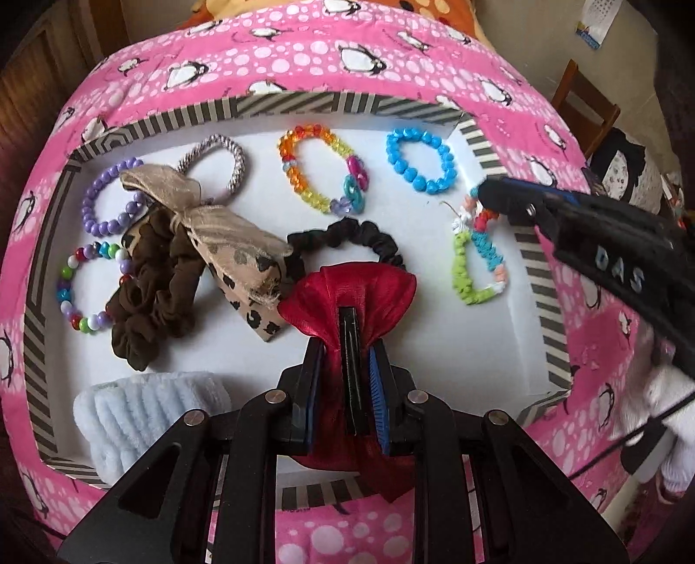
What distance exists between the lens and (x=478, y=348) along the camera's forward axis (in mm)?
149

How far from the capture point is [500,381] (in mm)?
145

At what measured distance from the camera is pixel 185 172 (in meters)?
0.150

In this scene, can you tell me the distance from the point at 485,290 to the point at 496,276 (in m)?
0.018

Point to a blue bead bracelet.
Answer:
[421,160]

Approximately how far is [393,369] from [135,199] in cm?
18.4

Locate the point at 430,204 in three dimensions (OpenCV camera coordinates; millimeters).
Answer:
(60, -55, 174)

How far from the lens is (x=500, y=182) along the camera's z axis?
119 mm

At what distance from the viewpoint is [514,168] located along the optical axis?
8.55 inches

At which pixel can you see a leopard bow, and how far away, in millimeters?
(234,243), 105 millimeters

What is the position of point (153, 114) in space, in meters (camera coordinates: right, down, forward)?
(-0.132, -0.118, 0.123)

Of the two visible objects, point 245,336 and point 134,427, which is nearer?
point 134,427

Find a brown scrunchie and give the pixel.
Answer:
[152, 282]

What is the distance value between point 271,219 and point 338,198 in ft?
0.142

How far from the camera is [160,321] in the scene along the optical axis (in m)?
0.105

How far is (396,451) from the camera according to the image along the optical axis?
0.216 feet

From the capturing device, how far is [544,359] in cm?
13.4

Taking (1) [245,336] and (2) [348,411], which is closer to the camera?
(2) [348,411]

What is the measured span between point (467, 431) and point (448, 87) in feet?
1.104

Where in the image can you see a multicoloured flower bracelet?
[475, 264]

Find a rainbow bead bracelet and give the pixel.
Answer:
(321, 169)

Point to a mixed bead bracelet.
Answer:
(82,286)

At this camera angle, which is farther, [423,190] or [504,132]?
[504,132]
